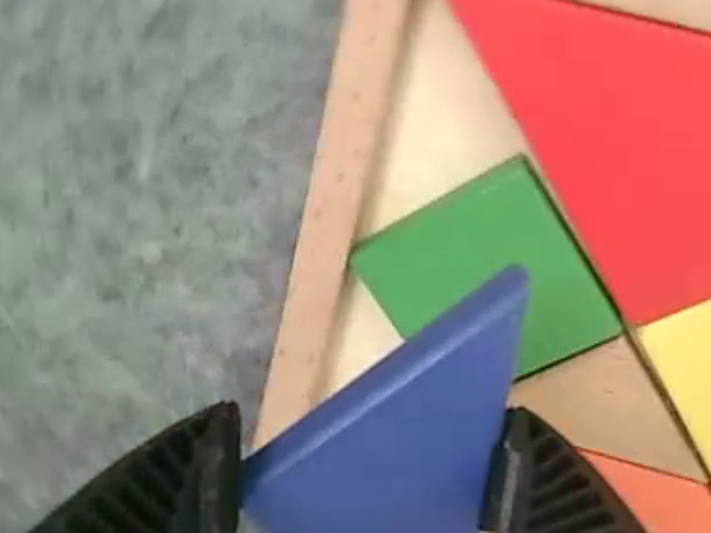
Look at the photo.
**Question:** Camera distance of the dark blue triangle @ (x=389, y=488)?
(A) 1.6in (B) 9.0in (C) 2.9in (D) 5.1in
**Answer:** (D) 5.1in

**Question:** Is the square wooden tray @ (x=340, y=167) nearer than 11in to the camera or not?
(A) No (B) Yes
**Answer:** (B) Yes

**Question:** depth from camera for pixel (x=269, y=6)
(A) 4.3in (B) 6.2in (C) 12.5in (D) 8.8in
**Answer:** (B) 6.2in

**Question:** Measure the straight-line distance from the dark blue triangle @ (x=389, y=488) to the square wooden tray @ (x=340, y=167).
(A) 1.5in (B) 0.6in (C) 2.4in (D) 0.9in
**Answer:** (C) 2.4in

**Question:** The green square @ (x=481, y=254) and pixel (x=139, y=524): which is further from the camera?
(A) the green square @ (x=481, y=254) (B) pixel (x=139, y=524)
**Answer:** (A) the green square @ (x=481, y=254)

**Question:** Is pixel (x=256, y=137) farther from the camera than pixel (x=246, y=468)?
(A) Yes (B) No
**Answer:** (A) Yes

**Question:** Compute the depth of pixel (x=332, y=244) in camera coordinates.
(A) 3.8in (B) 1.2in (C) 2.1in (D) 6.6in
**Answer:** (D) 6.6in

